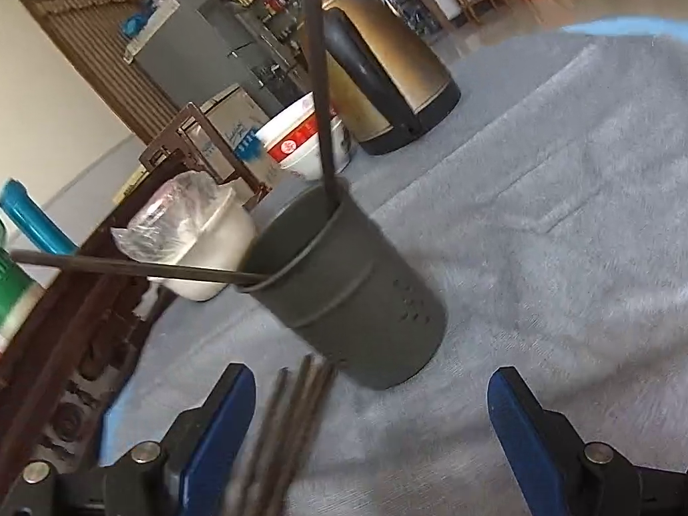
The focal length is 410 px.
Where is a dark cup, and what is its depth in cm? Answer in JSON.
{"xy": [340, 285], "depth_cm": 19.0}
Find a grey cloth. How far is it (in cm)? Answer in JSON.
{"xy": [633, 221], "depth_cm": 19.2}
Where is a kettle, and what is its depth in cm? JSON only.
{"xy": [388, 86], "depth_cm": 39.9}
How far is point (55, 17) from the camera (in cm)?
187.5
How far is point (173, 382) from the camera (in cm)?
43.6
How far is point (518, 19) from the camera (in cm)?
282.7
